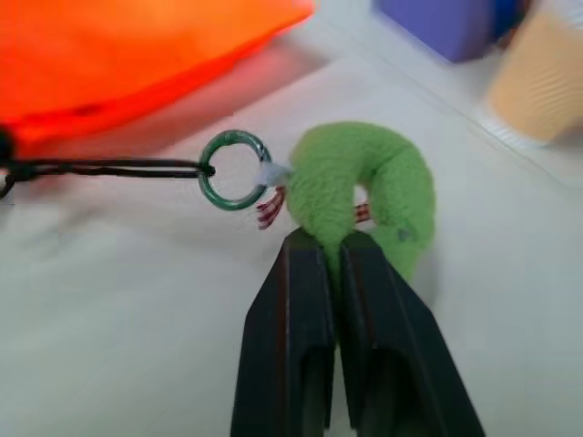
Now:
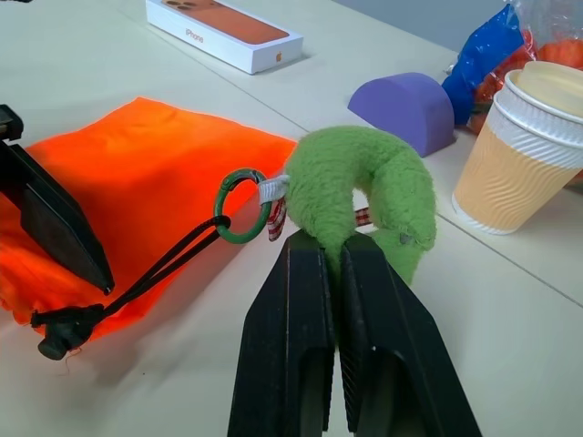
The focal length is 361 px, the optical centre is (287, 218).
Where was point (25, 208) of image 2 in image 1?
out of view
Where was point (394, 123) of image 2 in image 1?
[426, 22]
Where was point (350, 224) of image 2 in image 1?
on the gripper
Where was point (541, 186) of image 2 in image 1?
out of view
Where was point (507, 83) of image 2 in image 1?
out of view
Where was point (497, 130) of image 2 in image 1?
[558, 9]
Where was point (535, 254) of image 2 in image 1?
[568, 170]
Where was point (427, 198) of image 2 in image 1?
on the gripper
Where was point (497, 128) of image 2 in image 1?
[558, 7]
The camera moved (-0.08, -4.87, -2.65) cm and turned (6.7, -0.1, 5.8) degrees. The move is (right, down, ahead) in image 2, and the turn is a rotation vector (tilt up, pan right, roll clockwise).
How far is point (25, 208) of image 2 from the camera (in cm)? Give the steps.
Same point in image 1: out of view, so can't triangulate
Depth ≈ 14.6 cm
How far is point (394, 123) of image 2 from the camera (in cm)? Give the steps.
Same point in image 1: (426, 22)
Lens distortion: small
Without the rotation = (426, 22) rotated by (-6.7, 0.1, -5.8) degrees = (402, 61)
Shift in y = 61 - 123 = -62 px
Pixels from centre = 61 - 218 = -157 px
Depth = (focal length · move down - pixels from centre · move ahead) / shift = (361 · (-4.87) - (-157) · (-2.65)) / (-62) = (-1758.07 - 416.05) / (-62) = -2174.12 / (-62) = 35.1 cm
